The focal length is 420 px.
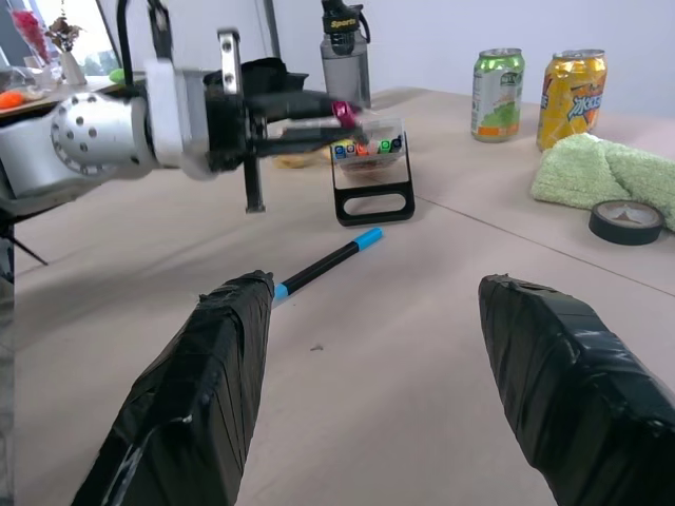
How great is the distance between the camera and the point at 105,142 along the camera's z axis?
0.881 ft

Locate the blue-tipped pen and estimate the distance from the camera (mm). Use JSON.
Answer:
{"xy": [323, 266], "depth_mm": 345}

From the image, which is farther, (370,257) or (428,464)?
(370,257)

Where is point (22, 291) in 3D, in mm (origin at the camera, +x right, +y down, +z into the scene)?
(-292, 37, 388)

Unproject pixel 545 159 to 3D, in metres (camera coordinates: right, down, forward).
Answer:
(0.208, -0.091, 0.409)

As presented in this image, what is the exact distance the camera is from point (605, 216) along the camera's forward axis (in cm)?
34.0

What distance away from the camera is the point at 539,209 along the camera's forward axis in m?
0.39

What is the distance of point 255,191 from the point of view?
31.7 cm

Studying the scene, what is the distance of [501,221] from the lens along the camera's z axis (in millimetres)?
381

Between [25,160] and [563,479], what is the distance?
13.18 inches

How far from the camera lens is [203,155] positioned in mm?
274

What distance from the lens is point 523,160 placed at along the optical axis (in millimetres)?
487

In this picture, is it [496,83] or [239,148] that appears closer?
[239,148]

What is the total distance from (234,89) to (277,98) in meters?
0.03

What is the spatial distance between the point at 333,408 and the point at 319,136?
0.573 feet

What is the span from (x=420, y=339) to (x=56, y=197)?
27.1 cm

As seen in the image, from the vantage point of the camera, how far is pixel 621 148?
391mm
